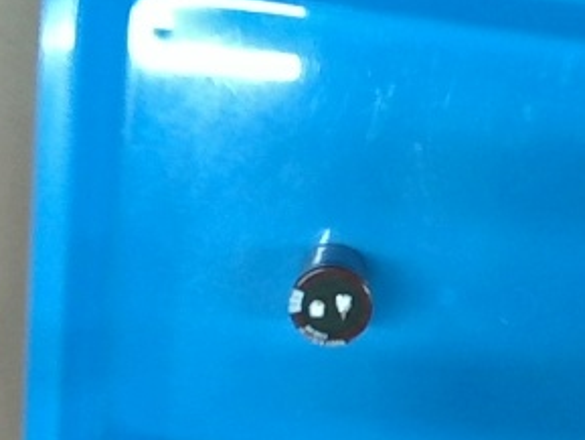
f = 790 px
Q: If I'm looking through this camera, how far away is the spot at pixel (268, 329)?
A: 33.6 cm
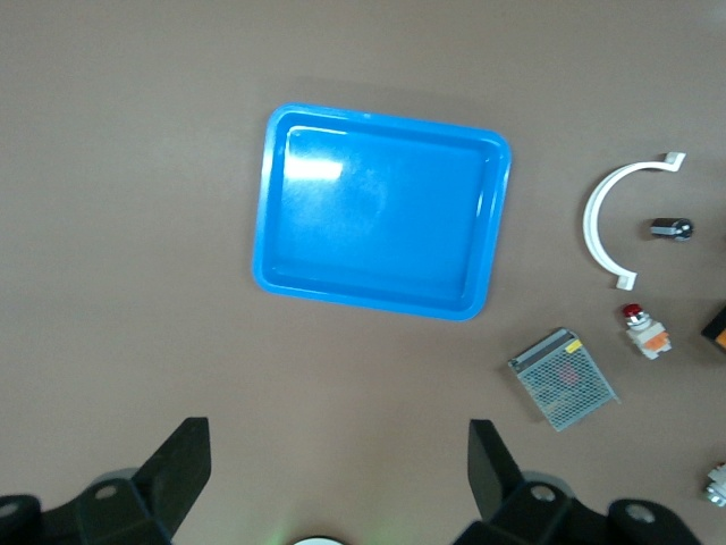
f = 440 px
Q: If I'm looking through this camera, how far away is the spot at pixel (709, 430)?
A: 67.4 cm
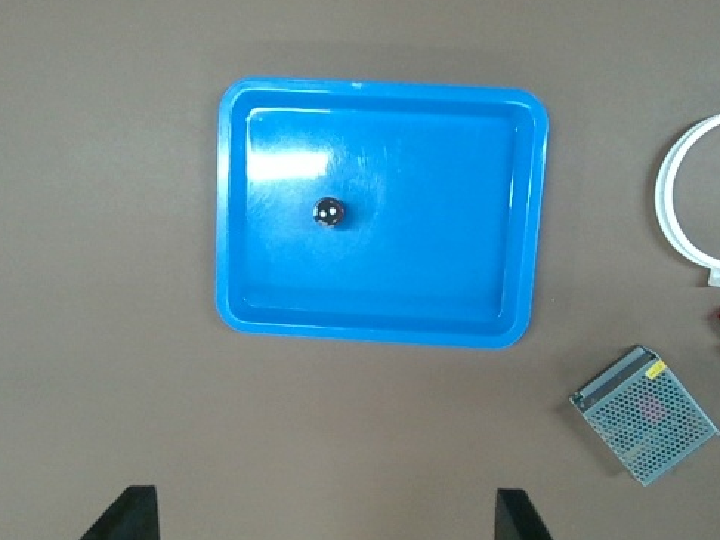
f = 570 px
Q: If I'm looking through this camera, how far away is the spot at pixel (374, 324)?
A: 61.8 cm
